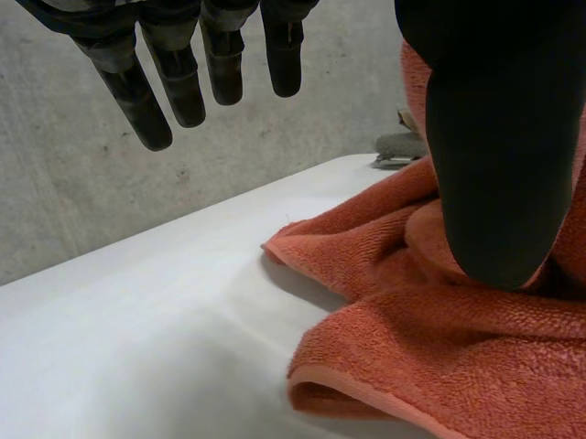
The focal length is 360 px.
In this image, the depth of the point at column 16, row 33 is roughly 50 centimeters.
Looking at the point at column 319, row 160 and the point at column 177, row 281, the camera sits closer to the point at column 177, row 281.
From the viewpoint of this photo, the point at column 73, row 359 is 29 centimeters away.
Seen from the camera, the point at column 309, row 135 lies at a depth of 86 centimeters.
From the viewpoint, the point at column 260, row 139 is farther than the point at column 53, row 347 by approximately 46 centimeters.
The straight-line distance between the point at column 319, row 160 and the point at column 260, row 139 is 18 centimeters.
